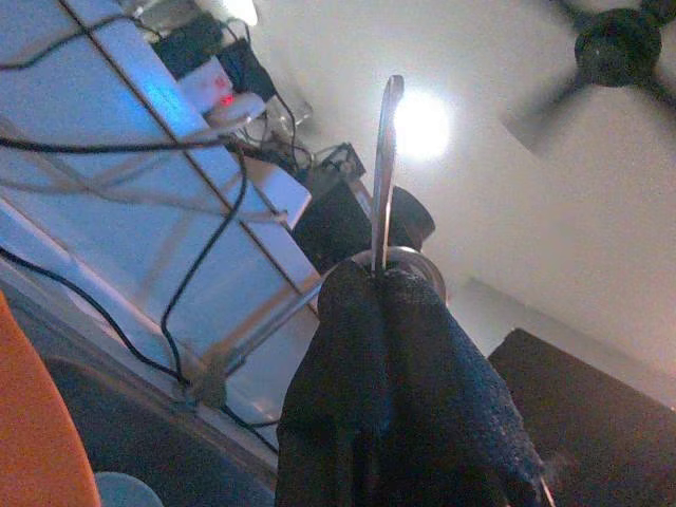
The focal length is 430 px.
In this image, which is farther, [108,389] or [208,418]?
[208,418]

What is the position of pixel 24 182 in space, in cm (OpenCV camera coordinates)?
(-30.2, -7.6, 40.8)

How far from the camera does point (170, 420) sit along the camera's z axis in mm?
494

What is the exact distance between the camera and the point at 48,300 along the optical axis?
0.423 meters

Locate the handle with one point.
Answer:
[386,158]

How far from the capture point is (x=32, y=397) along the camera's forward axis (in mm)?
188

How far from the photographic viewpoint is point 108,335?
48.3 cm

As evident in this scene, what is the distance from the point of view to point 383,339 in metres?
0.070

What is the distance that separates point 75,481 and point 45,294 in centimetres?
32.5

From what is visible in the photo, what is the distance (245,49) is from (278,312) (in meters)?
0.348

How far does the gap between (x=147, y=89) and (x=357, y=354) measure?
1.424 feet

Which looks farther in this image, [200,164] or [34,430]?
[200,164]

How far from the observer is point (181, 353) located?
544mm

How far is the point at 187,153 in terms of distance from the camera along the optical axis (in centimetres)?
46.0

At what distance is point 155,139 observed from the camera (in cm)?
44.6

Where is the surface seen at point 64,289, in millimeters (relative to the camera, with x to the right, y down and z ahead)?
(-291, 32, 452)

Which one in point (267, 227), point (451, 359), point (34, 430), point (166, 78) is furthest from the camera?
point (267, 227)

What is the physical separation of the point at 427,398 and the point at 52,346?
426 millimetres
